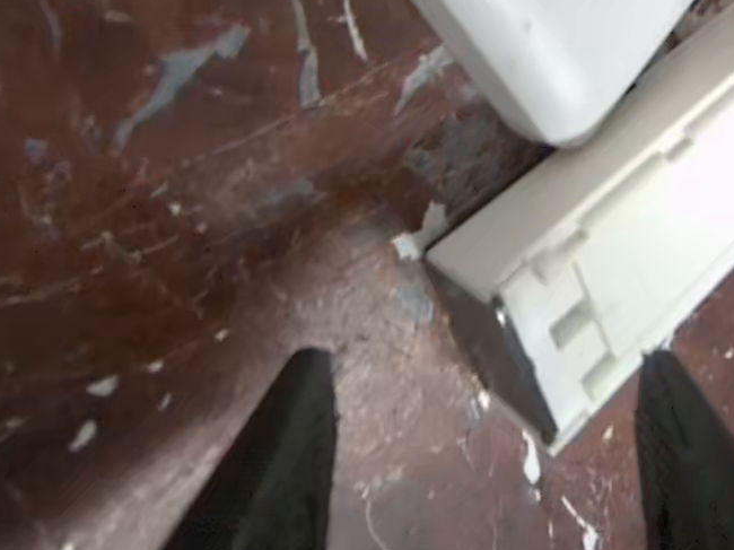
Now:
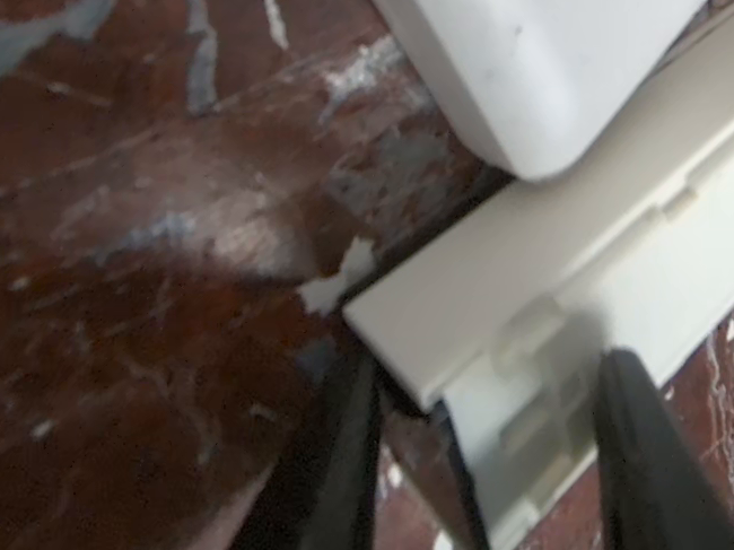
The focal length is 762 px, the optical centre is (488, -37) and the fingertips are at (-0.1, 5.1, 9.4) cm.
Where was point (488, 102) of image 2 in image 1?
[514, 85]
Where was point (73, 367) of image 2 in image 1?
[239, 290]
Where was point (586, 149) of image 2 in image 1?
[602, 119]
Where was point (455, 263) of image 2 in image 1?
[505, 212]
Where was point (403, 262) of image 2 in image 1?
[468, 219]
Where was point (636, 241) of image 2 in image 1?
[645, 178]
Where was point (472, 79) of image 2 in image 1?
[500, 68]
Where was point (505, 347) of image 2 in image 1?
[544, 256]
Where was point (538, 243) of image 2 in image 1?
[567, 189]
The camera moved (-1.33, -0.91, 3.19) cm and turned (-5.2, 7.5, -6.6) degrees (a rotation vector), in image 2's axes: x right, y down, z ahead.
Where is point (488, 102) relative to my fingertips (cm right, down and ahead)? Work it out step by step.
Match in image 1: (514, 85)
Lens distortion: small
With the camera's turn undone = (514, 85) rotated by (5.2, -7.5, 6.6) degrees = (404, 12)
Parallax in y = 12 - 102 = -90 px
Pixels from centre = 12 - (-37) = 49 px
Depth = (focal length · move down - pixels from centre · move ahead) / parallax = (762 · (-0.91) - 49 · 3.19) / (-90) = (-693.42 - 156.31) / (-90) = -849.73 / (-90) = 9.4 cm
Right of the camera = (x - centre x) · depth / focal length = (488 - 488) · 9.4 / 762 = 0.0 cm
Down from the camera = (y - centre y) · depth / focal length = (102 - (-37)) · 9.4 / 762 = 1.7 cm
From the fingertips = (right, down, depth) - fingertips = (0.0, 1.7, 9.4) - (-0.1, 5.1, 9.4) = (0.1, -3.4, 0.0) cm
Between the fingers? no
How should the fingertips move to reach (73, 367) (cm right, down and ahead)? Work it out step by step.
Match in image 1: (239, 290)
Lens distortion: small
With the camera's turn undone = (239, 290) rotated by (5.2, -7.5, 6.6) degrees = (100, 190)
Parallax in y = 190 - 367 = -177 px
Pixels from centre = 190 - (-37) = 227 px
Depth = (focal length · move down - pixels from centre · move ahead) / parallax = (762 · (-0.91) - 227 · 3.19) / (-177) = (-693.42 - 724.13) / (-177) = -1417.55 / (-177) = 8.0 cm
Right of the camera ≈ -4.4 cm
Down from the camera ≈ 4.0 cm
From the fingertips = (right, down, depth) - fingertips = (-4.4, 4.0, 8.0) - (-0.1, 5.1, 9.4) = (-4.3, -1.1, -1.4) cm
Between the fingers? maybe
